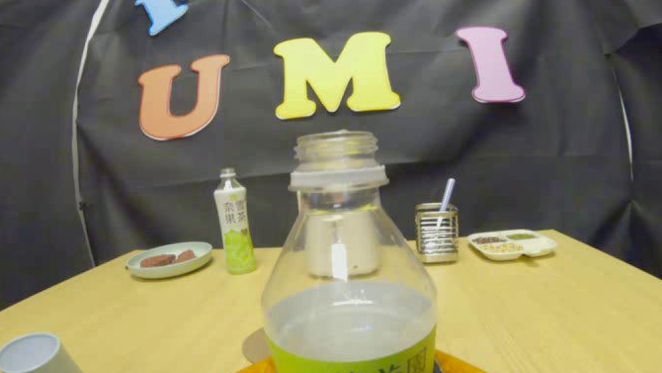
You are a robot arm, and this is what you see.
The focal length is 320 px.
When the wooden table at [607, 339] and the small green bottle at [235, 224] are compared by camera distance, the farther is the small green bottle.
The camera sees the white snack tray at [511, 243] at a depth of 50.8 cm.
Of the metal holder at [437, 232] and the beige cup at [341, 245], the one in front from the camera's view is the beige cup.
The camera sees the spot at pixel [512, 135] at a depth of 73.0 cm.
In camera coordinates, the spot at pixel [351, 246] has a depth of 10.1 cm.
